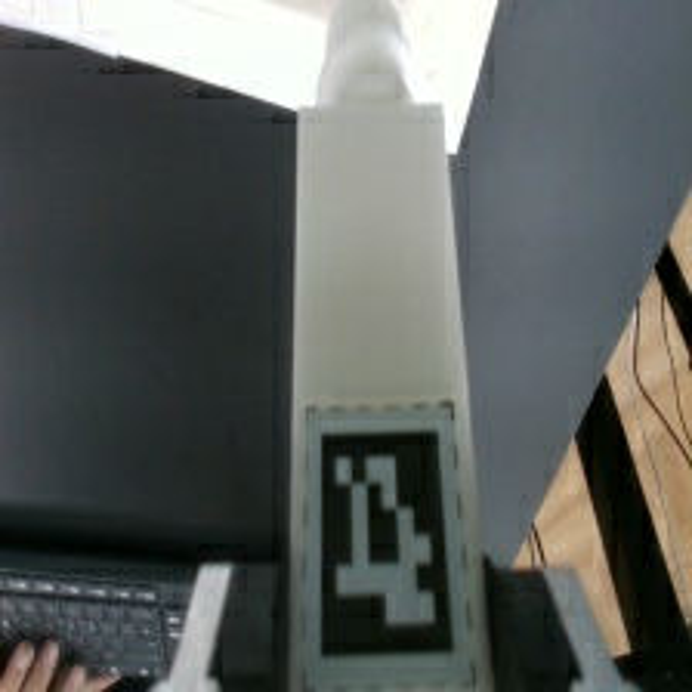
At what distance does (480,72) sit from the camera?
0.906ft

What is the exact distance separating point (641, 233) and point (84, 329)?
382mm

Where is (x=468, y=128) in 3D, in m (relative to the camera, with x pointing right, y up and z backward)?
(0.069, 0.071, -0.290)

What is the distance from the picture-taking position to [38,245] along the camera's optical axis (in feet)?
1.009

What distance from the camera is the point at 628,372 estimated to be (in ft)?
5.048

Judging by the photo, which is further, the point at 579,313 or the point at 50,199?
the point at 579,313

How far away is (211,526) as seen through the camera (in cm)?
44.7

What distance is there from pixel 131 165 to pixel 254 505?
0.208 meters

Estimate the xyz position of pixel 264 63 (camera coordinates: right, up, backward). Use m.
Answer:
(-0.042, 0.075, -0.236)

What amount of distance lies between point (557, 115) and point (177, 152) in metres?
0.224

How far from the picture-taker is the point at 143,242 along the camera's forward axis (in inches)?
12.25

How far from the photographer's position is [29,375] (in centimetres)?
35.3

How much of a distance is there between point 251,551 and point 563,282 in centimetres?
30.6

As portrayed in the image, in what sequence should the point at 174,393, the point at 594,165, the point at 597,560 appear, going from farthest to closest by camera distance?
the point at 597,560
the point at 174,393
the point at 594,165

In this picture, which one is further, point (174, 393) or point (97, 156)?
point (174, 393)

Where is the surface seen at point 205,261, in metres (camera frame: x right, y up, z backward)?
(-0.096, 0.029, -0.320)

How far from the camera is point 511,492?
449 mm

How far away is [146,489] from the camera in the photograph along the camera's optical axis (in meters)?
0.418

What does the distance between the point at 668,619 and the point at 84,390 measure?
0.758m

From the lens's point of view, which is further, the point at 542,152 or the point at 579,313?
the point at 579,313

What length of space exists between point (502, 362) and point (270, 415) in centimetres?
18.2

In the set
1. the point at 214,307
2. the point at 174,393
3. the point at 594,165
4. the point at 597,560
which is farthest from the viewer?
the point at 597,560

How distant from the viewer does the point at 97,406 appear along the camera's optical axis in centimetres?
37.1
